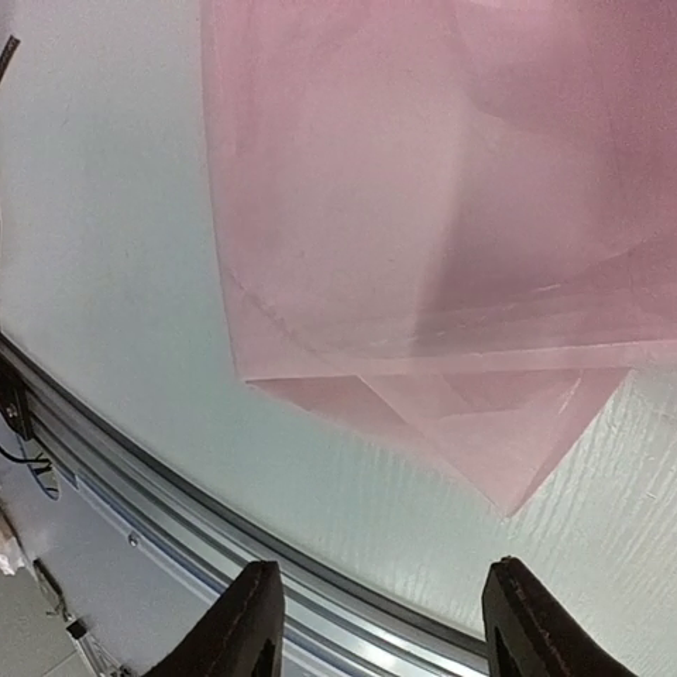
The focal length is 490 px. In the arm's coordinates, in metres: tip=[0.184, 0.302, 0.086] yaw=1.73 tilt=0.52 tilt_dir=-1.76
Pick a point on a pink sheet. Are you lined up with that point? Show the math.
Pink sheet: pixel (491, 205)
Spot straight below the gripper: (498, 429)
Offset right in the picture ≈ 0.000 m
Offset up in the picture ≈ 0.074 m
Picture right, in the arm's axes = (cos(yaw), sin(yaw)) = (cos(1.73), sin(1.73)) = (-0.159, 0.987)
Picture up, in the arm's axes = (-sin(yaw), cos(yaw)) = (-0.987, -0.159)
Move = offset right * picture right + offset up * picture up = 0.000 * (-0.159, 0.987) + 0.074 * (-0.987, -0.159) = (-0.073, -0.012) m
Target = tip + move = (0.184, 0.302) + (-0.073, -0.012) = (0.111, 0.290) m
Distance to move = sqrt((-0.073)^2 + (-0.012)^2) = 0.074 m
Lined up (within 0.02 m)? 0.074 >= 0.02, so no
